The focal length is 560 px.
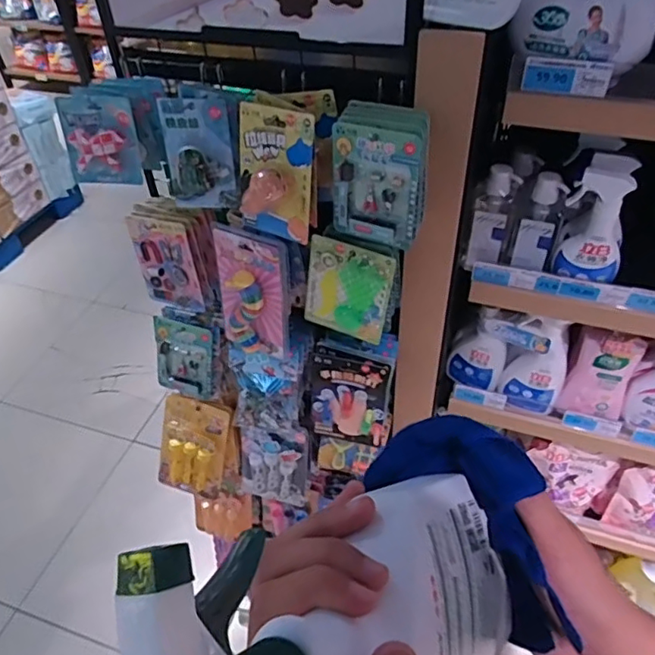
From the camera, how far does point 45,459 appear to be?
6.874ft

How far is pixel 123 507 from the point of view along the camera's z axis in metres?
1.910

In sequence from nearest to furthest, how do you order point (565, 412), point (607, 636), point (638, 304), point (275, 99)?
point (607, 636)
point (275, 99)
point (638, 304)
point (565, 412)

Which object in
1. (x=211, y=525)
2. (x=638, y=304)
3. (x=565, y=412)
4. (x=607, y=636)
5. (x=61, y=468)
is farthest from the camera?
(x=61, y=468)

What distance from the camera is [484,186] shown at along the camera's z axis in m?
0.843

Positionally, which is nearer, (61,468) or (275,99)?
(275,99)

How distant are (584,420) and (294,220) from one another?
0.710m

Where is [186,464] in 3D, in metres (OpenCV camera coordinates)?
(-0.291, 0.282, 1.156)

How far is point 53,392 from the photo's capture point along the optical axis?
2.322 metres

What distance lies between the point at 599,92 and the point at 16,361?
2.488 metres

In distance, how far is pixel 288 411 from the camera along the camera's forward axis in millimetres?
975

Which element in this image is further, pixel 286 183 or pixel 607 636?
pixel 286 183

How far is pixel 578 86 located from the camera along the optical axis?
66.7cm

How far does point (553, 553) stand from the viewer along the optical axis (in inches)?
11.97

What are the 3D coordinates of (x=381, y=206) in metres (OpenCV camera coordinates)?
(0.066, -0.147, 0.683)

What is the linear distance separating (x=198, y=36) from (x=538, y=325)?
0.694 meters

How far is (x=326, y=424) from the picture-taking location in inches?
38.97

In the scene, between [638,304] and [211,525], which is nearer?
[638,304]

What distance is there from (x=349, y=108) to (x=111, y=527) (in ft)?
5.541

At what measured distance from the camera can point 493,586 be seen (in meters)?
0.317

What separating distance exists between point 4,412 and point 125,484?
70.0 cm

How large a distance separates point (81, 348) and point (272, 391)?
1.811 metres

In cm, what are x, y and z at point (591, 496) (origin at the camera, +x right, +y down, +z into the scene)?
(58.1, 37.1, 123.4)
